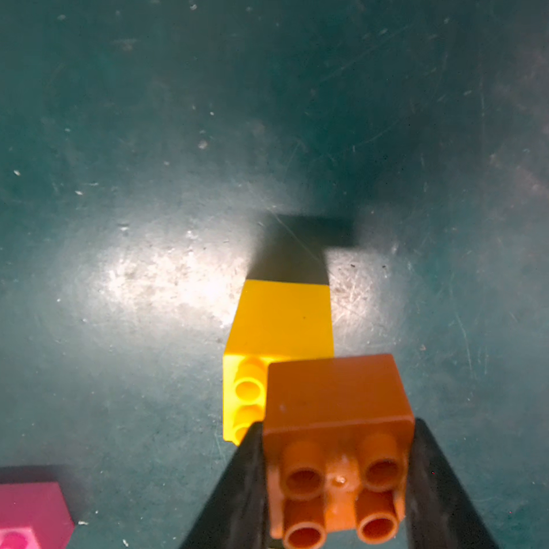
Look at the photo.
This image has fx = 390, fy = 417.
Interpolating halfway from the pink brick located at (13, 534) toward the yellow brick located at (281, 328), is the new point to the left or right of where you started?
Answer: Right.
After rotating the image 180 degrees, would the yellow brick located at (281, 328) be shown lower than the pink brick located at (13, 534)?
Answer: Yes.
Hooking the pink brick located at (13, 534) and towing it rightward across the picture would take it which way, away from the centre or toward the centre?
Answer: Toward the centre.
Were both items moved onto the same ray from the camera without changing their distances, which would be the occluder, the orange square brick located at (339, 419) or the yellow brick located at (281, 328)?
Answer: The orange square brick.
